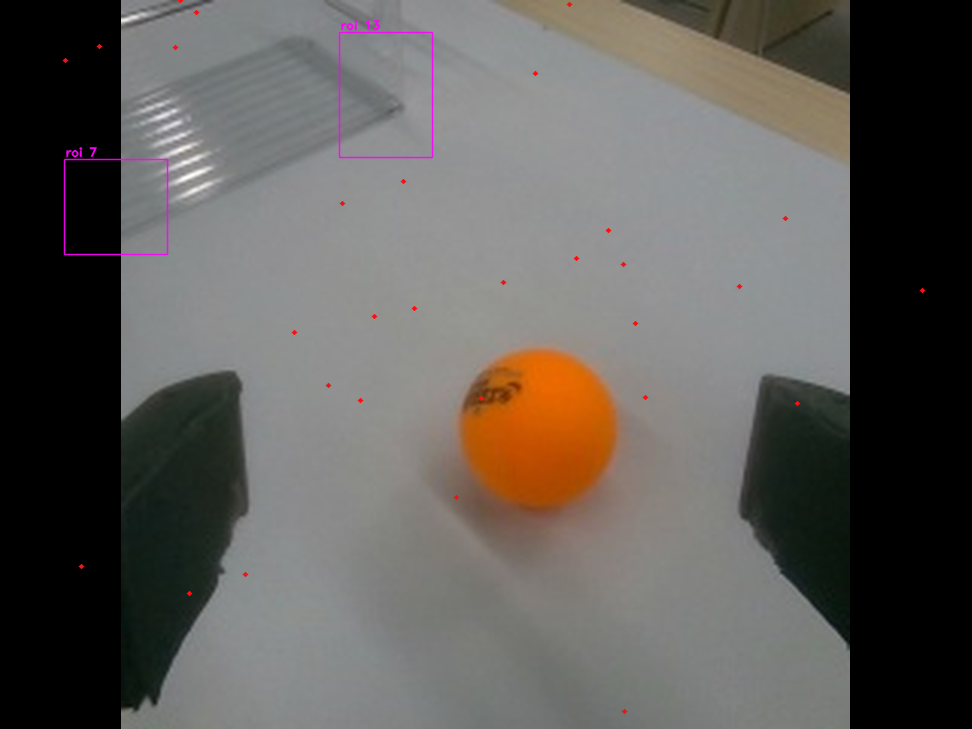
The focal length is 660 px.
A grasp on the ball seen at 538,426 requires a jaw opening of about 1.5 in.
